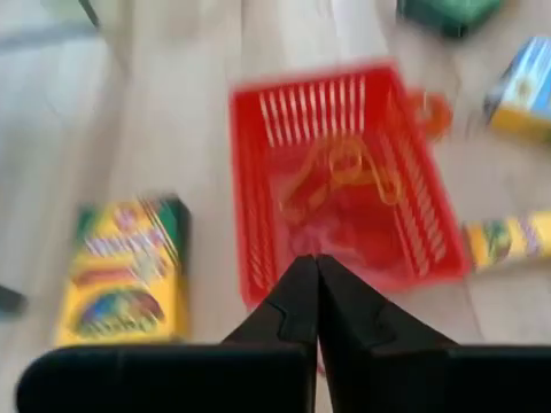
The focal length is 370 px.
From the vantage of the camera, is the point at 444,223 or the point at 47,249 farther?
the point at 47,249

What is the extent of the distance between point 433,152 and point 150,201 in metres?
0.209

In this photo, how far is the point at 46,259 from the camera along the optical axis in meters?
0.283

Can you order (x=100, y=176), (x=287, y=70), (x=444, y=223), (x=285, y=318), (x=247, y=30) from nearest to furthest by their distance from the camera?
(x=285, y=318) → (x=444, y=223) → (x=100, y=176) → (x=287, y=70) → (x=247, y=30)

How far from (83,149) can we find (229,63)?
155mm

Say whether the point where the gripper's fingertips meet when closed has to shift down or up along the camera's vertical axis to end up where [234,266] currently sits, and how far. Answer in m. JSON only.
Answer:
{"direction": "down", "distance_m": 0.022}

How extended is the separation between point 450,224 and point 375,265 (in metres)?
0.064

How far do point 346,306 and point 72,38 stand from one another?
18.31 inches

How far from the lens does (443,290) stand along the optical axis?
228 mm

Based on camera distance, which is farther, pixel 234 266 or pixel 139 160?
pixel 139 160

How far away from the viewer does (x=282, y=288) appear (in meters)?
0.082

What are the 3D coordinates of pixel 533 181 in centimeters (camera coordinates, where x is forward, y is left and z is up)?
(25.4, -18.0, 1.7)

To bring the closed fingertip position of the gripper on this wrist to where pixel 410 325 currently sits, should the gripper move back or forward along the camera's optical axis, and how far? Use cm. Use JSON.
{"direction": "back", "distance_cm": 4.4}

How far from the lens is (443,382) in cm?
3.6

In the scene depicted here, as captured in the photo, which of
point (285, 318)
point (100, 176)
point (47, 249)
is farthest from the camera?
point (100, 176)

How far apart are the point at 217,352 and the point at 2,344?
11.66 inches

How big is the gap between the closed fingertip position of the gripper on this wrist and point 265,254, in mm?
126

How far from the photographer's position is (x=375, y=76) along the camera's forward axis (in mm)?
252

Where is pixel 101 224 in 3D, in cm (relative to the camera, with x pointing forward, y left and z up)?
(25.8, 12.0, -1.2)

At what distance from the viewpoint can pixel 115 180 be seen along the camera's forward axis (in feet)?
1.016

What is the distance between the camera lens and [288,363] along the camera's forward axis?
0.114 feet

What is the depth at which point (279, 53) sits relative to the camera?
0.354 metres

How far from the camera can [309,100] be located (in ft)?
0.867

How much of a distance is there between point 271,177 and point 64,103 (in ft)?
0.763

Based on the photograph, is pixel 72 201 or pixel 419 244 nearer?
pixel 419 244

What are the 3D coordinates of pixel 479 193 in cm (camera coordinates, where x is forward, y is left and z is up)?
(25.6, -14.2, 0.9)

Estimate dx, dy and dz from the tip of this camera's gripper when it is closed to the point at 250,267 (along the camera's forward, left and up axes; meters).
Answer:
(0.091, 0.025, -0.013)
